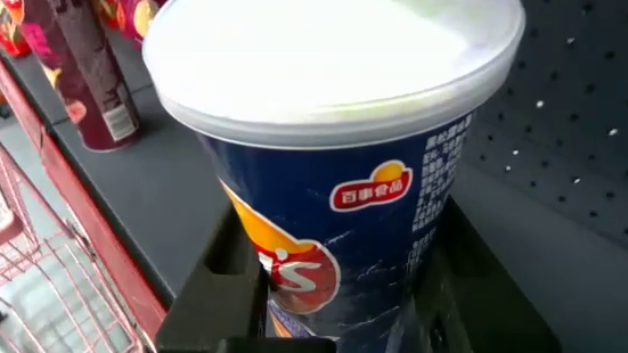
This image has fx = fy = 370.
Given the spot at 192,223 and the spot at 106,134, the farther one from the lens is the spot at 106,134.
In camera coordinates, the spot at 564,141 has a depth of 30.9 centimetres.
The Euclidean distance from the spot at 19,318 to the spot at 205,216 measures 125.6 centimetres.
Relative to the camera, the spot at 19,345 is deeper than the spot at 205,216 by 78.3 centimetres.
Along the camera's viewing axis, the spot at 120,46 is 58.1 centimetres out.
